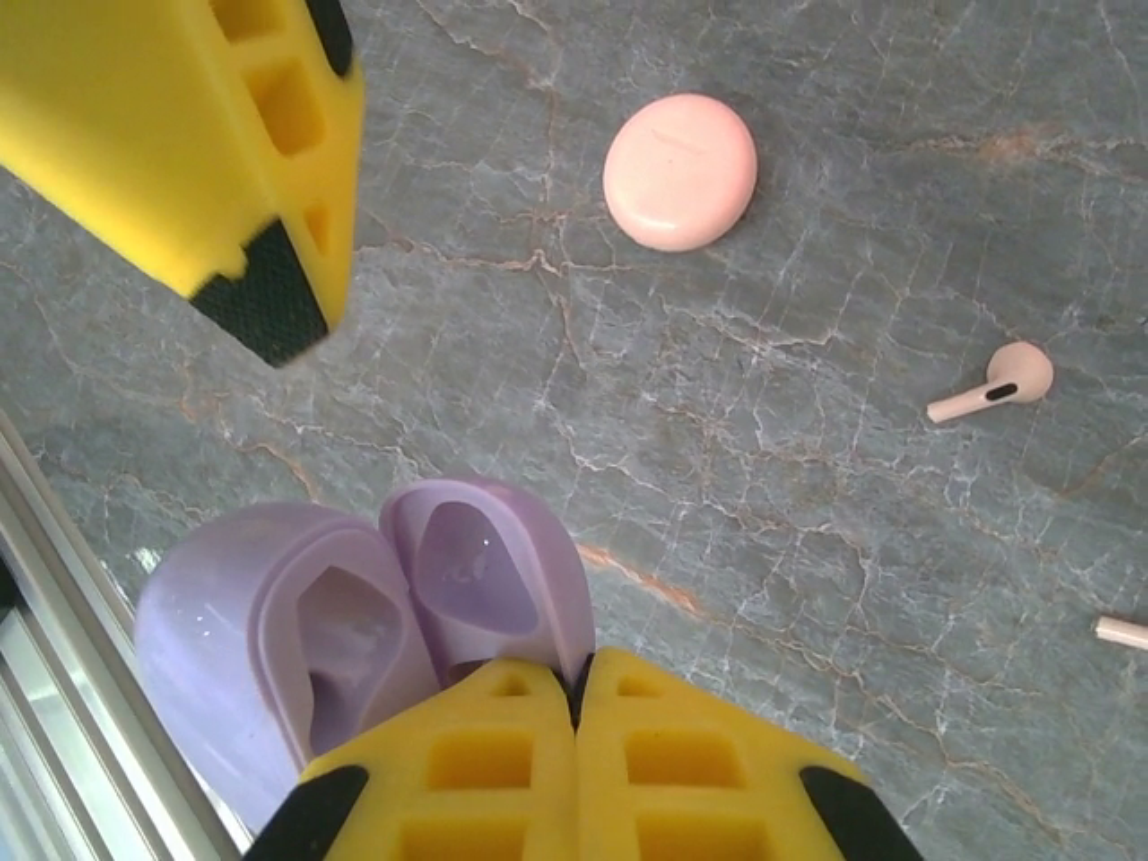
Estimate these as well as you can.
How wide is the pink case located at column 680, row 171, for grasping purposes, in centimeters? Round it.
5 cm or so.

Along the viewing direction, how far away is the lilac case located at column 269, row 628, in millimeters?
Estimated at 67 mm.

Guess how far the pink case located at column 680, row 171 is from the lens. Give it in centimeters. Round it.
That's 22 cm.

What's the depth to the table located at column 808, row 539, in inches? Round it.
The camera is 8 in from the table located at column 808, row 539.

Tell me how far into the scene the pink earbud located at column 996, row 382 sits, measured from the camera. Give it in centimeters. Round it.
19 cm from the camera.

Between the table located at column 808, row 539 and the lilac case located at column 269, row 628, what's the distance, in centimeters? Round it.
Looks like 18 cm.

